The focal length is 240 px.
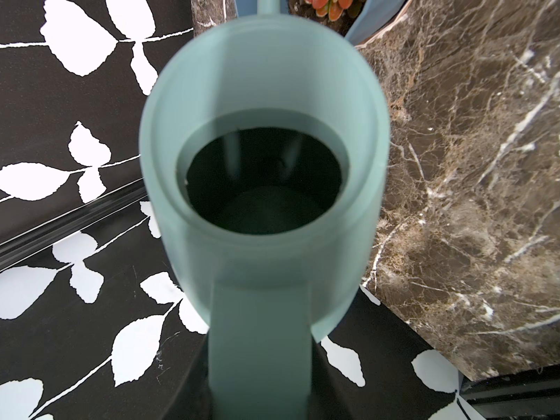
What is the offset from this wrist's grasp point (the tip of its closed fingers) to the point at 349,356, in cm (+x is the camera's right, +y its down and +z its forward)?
(13.0, 19.6, 34.1)

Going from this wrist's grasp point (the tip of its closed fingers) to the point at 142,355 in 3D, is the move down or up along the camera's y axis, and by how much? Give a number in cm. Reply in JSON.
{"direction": "down", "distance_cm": 17.7}

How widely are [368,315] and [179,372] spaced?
35.8 cm

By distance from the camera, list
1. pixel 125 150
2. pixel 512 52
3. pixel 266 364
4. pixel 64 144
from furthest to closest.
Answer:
pixel 125 150 → pixel 64 144 → pixel 512 52 → pixel 266 364

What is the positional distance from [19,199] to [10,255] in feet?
0.362

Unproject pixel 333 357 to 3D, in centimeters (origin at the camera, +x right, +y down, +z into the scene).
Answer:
(9.4, 24.4, 43.2)

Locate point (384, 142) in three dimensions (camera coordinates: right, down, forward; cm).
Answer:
(2.9, -1.8, 6.7)

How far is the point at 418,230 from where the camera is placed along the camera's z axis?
1.104 feet

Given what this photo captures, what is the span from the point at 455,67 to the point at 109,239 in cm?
62.7

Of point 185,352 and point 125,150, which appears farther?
point 125,150

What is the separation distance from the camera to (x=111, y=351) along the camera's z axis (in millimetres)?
374

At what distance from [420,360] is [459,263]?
9.25 inches

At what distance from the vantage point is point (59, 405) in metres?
0.324

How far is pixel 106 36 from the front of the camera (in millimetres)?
371

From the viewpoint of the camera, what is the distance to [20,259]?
43.3 cm

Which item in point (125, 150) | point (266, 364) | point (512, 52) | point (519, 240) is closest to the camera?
point (266, 364)

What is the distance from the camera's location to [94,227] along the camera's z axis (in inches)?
19.80

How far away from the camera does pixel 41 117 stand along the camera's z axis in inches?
14.28

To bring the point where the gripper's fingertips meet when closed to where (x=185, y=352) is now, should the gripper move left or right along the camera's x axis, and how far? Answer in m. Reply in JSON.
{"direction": "left", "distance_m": 0.153}

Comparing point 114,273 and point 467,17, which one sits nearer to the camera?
point 467,17

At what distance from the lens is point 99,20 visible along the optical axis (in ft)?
1.156

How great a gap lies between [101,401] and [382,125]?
1.609ft

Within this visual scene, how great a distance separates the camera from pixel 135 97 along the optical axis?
458 millimetres

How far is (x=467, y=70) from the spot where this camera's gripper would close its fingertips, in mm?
279

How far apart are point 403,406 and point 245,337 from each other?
0.482m

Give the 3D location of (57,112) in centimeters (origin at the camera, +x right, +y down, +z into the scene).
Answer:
(-38.6, -15.9, 37.6)

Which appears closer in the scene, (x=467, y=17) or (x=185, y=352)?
(x=467, y=17)
